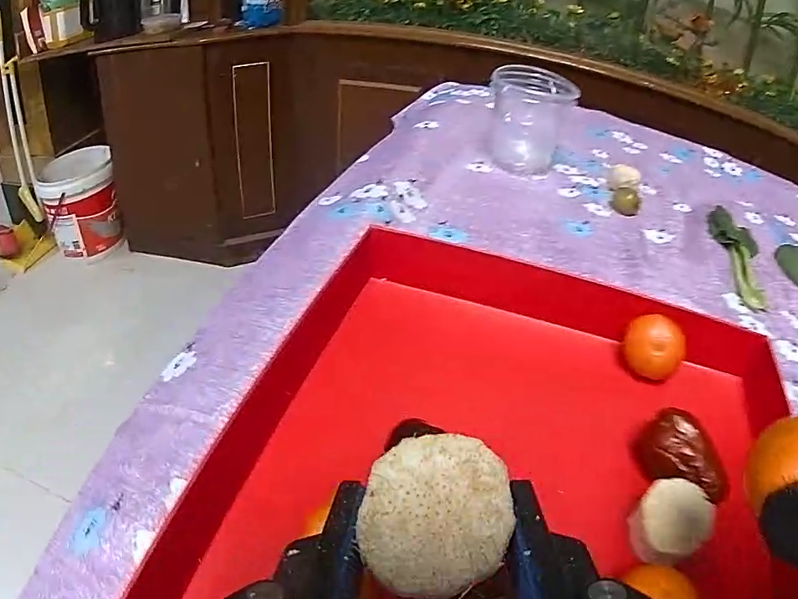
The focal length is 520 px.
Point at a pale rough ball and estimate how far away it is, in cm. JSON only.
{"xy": [435, 513], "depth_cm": 9.5}
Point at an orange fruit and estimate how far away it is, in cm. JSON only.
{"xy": [797, 448], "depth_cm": 10.1}
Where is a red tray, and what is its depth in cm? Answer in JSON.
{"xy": [500, 350], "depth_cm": 25.8}
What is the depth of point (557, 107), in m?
0.384
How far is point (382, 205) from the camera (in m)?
0.334
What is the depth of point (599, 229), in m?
0.370
